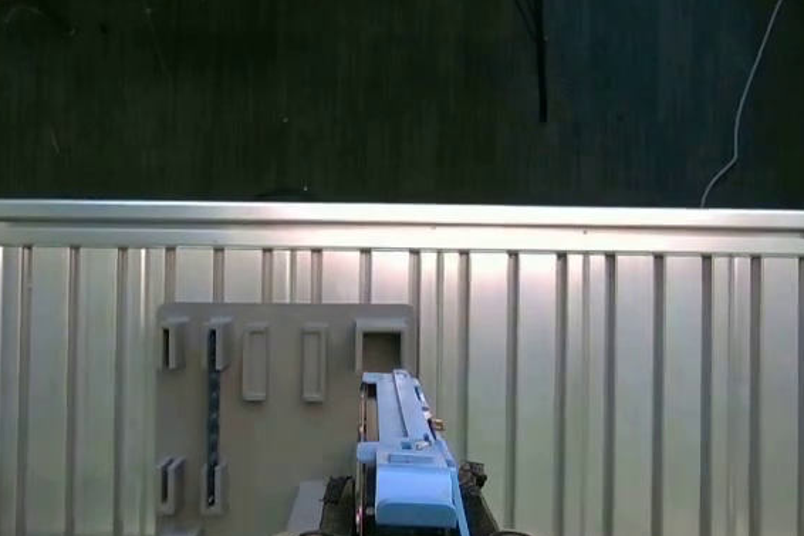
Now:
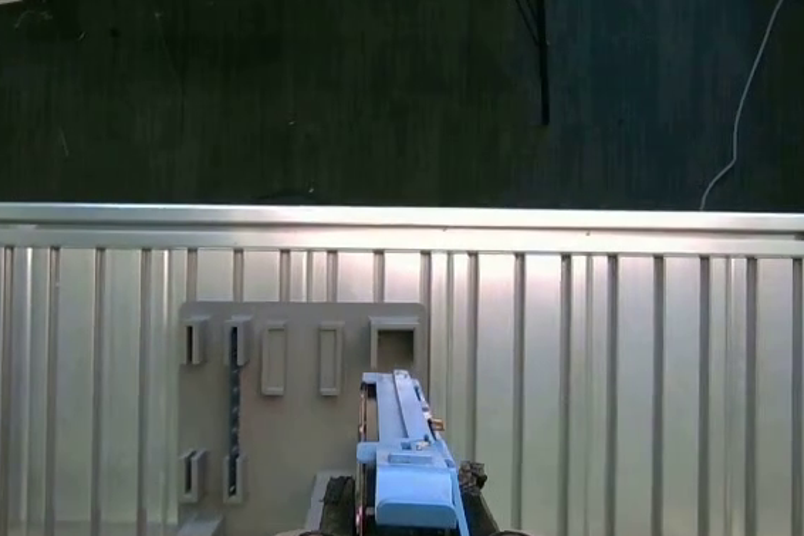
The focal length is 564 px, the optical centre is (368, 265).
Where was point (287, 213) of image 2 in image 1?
[271, 211]
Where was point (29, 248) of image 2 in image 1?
[0, 246]
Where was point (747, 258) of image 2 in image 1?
[751, 257]
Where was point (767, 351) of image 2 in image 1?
[772, 354]
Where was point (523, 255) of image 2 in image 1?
[516, 253]
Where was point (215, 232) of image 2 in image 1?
[195, 230]
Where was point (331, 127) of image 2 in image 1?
[325, 124]
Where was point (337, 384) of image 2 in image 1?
[321, 389]
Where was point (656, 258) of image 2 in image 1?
[656, 256]
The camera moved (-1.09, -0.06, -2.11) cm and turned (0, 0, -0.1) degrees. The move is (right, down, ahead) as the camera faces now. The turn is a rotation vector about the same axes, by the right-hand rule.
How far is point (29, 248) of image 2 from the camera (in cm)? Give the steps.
Same point in image 1: (0, 246)
Lens distortion: small
Without the rotation = (0, 246) rotated by (0, 0, 0.1) degrees = (0, 245)
Disparity in x = 0 - 29 = -29 px
Pixels from centre = 0 - 368 = -368 px
Depth = (focal length * move right - pixels from centre * move ahead) / disparity = (564 * (-1.09) - (-368) * (-2.11)) / (-29) = (-614.76 - 776.48) / (-29) = -1391.24 / (-29) = 48.0 cm
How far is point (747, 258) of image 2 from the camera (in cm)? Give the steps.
Same point in image 1: (751, 257)
Lens distortion: small
Without the rotation = (751, 257) rotated by (0, 0, 0.1) degrees = (751, 258)
Disparity in x = 751 - 747 = 4 px, too small to triangulate
Depth: about 47.4 cm
